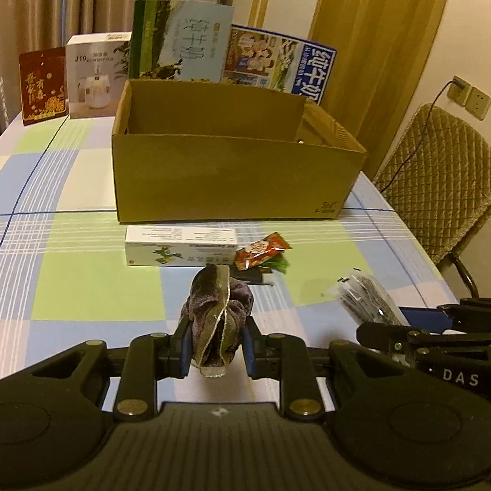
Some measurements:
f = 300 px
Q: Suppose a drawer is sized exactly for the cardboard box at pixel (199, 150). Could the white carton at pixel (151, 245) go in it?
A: Yes.
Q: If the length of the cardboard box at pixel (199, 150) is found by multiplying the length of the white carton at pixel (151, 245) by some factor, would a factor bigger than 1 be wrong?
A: No.
